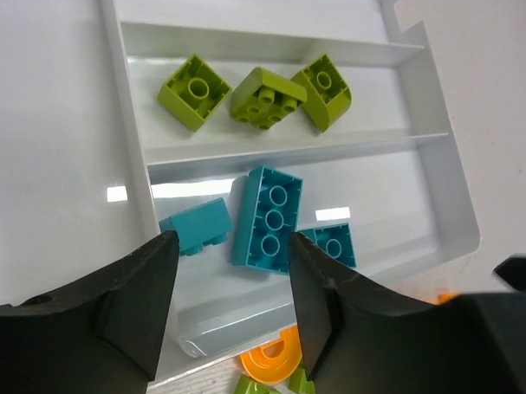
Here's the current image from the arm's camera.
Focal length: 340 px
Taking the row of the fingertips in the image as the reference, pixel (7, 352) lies below it.
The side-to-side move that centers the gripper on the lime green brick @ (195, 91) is 0.03 m left.
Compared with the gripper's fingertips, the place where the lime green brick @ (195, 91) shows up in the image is higher.
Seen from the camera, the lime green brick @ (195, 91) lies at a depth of 0.21 m.
